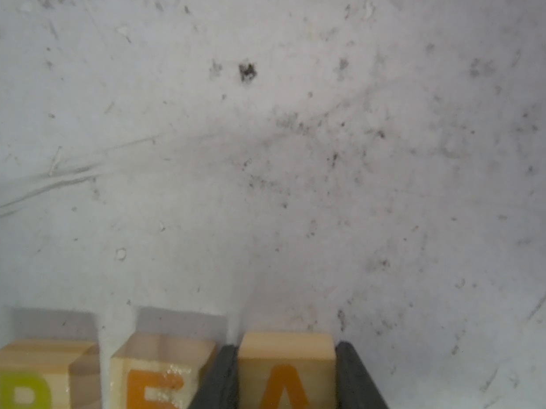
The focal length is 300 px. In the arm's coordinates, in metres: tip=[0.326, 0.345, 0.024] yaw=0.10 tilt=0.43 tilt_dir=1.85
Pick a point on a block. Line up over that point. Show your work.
Block: pixel (41, 383)
Where the gripper would land: (285, 360)
Offset right in the image ≈ -0.076 m
Offset up in the image ≈ -0.006 m
Image right, in the arm's axes = (cos(yaw), sin(yaw)) = (cos(0.10), sin(0.10)) = (0.995, 0.100)
Image up, in the arm's axes = (-sin(yaw), cos(yaw)) = (-0.100, 0.995)
Move = offset right × image right + offset up × image up = -0.076 × (0.995, 0.100) + (-0.006) × (-0.100, 0.995) = (-0.075, -0.014) m
Goal = tip + move = (0.326, 0.345) + (-0.075, -0.014) = (0.251, 0.331) m
Length of the move = √((-0.075)² + (-0.014)²) = 0.076 m
Already lined up (within 0.02 m)? 0.076 ≥ 0.02, so no
